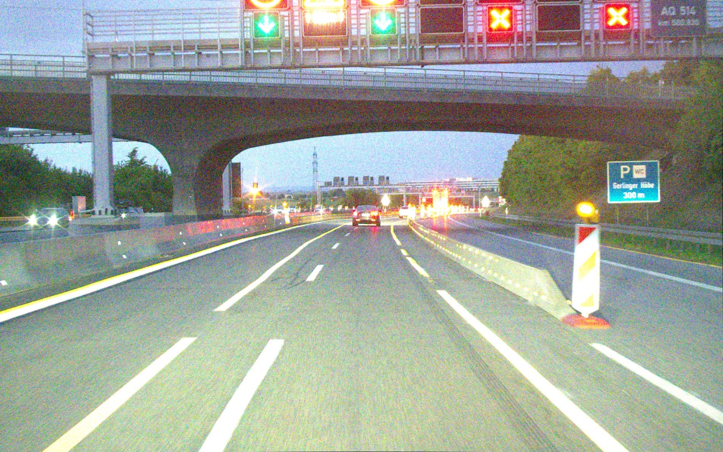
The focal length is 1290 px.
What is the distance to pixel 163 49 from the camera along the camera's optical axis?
40.4m

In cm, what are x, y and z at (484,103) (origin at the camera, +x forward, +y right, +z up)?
(7209, 702, 656)

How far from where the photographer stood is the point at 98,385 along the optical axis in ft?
35.8

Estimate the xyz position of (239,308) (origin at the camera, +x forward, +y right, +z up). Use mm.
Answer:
(18774, -1738, -1262)

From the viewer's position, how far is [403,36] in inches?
1562

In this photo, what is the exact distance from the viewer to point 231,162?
73824 mm

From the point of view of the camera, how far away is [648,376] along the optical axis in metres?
11.7

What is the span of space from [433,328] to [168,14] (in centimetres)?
2713

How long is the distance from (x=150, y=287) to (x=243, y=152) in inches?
2057

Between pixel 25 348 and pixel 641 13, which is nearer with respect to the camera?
pixel 25 348

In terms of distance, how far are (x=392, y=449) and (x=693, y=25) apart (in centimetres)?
3378

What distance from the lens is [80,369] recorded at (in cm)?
1200

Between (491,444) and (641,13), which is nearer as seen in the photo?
(491,444)

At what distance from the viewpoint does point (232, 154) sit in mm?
74166

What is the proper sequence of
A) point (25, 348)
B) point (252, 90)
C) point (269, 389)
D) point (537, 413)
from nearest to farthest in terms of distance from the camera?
point (537, 413)
point (269, 389)
point (25, 348)
point (252, 90)

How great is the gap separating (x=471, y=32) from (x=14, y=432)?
32204 millimetres

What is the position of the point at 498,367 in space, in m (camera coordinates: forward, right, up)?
(12.25, 1.33, -1.38)

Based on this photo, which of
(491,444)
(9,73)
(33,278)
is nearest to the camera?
(491,444)

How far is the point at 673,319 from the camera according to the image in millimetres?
17549

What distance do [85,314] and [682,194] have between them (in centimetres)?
5592

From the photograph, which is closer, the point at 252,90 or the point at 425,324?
the point at 425,324

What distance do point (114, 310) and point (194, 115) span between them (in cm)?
4888

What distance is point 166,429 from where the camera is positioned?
29.3ft
